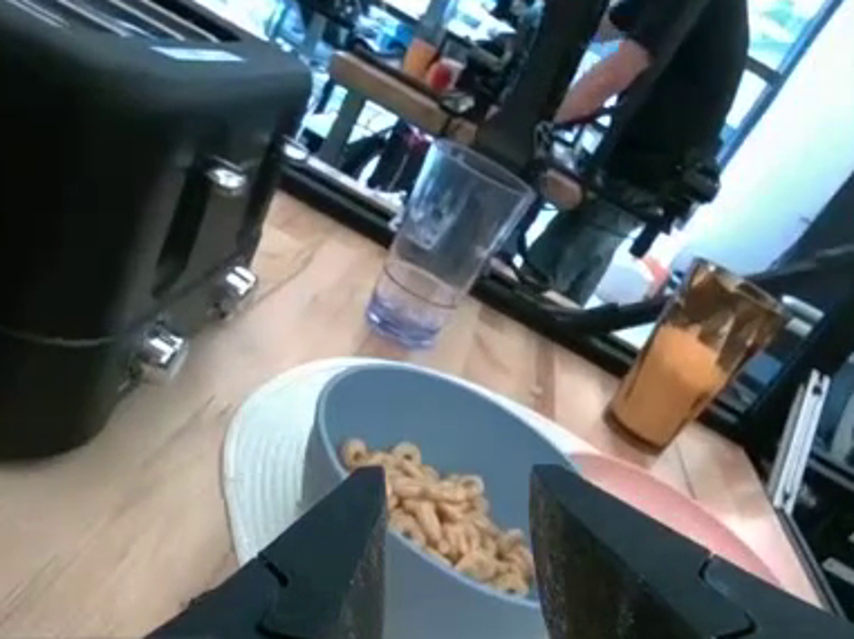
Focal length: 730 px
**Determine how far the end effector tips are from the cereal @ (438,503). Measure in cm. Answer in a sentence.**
The cereal @ (438,503) sits 22.4 cm from the gripper's fingertips.

